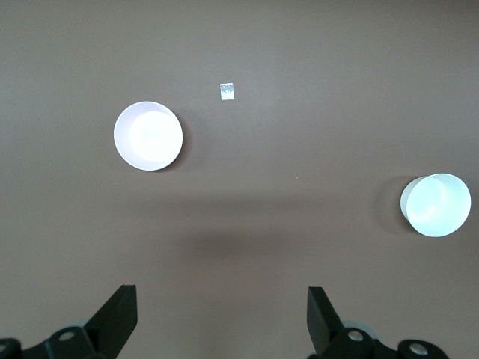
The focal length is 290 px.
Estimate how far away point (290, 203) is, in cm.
56.9
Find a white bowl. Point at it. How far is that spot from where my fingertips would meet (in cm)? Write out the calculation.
Where the fingertips would meet: pixel (223, 292), depth ~ 16.4 cm
White bowl: pixel (438, 204), depth ~ 56.1 cm
Ahead = object depth - fingertip depth = 56.1 - 16.4 = 39.7 cm
Right of the fingertips ~ 39.5 cm
Down from the fingertips ~ -2.0 cm
Total distance = sqrt(ahead**2 + right**2 + down**2) = sqrt(39.7**2 + 39.5**2 + (-2.0)**2) = 56.0 cm
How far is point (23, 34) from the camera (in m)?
0.52
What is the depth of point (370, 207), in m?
0.57
